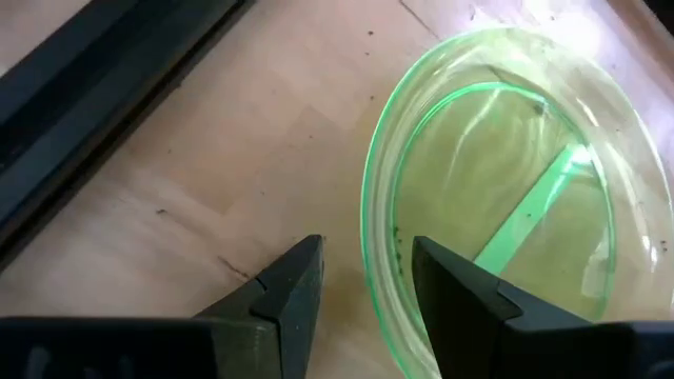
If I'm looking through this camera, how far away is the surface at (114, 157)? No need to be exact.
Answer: 0.10 meters
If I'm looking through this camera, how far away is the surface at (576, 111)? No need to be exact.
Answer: 0.16 meters
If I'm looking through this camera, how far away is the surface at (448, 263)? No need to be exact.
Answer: 0.08 meters
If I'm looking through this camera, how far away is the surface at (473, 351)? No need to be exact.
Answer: 0.07 meters
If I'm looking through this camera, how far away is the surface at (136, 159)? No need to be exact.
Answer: 0.10 meters
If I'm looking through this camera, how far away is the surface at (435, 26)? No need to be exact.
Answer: 0.14 meters
